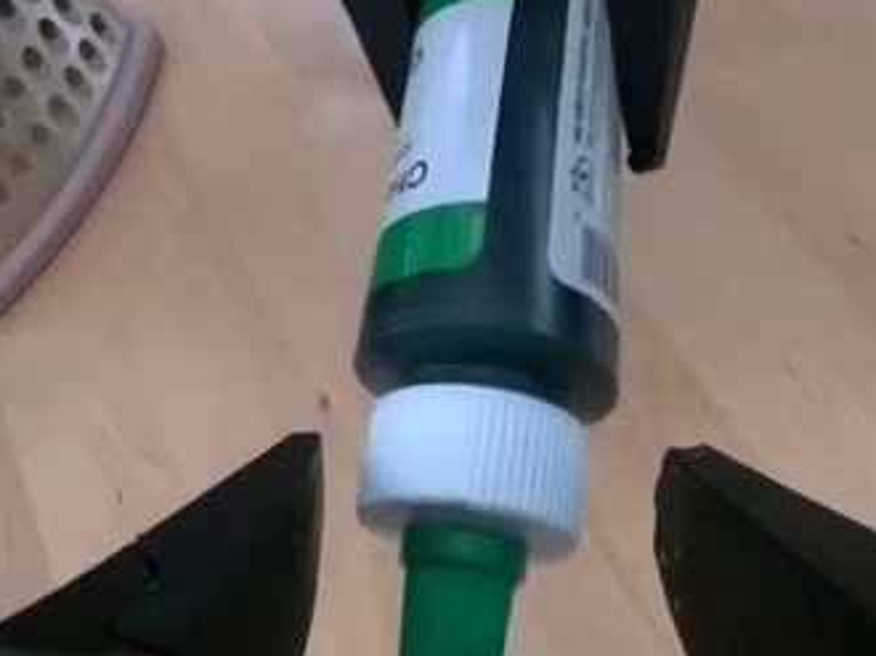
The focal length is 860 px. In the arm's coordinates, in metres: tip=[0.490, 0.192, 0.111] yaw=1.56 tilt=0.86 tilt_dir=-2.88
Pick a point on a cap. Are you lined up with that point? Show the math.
Cap: pixel (473, 460)
Going straight down, the gripper lands at: (498, 470)
Gap right in the image ≈ 0.001 m
Gap up in the image ≈ -0.004 m
Image right, in the arm's axes = (cos(yaw), sin(yaw)) = (cos(1.56), sin(1.56)) = (0.011, 1.000)
Image up, in the arm's axes = (-sin(yaw), cos(yaw)) = (-1.000, 0.011)
Move = gap right * image right + gap up * image up = 0.001 * (0.011, 1.000) + (-0.004) * (-1.000, 0.011) = (0.004, 0.001) m
Target = tip + move = (0.490, 0.192) + (0.004, 0.001) = (0.494, 0.193) m
Length of the move = sqrt(0.004^2 + 0.001^2) = 0.004 m
Lined up (within 0.02 m)? 0.004 < 0.02, so yes
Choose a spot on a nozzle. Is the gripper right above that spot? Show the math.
Nozzle: pixel (452, 630)
Going straight down, the gripper lands at: (498, 470)
Gap right in the image ≈ -0.004 m
Gap up in the image ≈ -0.020 m
Image right, in the arm's axes = (cos(yaw), sin(yaw)) = (cos(1.56), sin(1.56)) = (0.011, 1.000)
Image up, in the arm's axes = (-sin(yaw), cos(yaw)) = (-1.000, 0.011)
Move = gap right * image right + gap up * image up = -0.004 * (0.011, 1.000) + (-0.020) * (-1.000, 0.011) = (0.020, -0.004) m
Target = tip + move = (0.490, 0.192) + (0.020, -0.004) = (0.510, 0.188) m
Length of the move = sqrt(0.020^2 + (-0.004)^2) = 0.02040 m
Lined up (within 0.02 m)? 0.02040 >= 0.02, so no
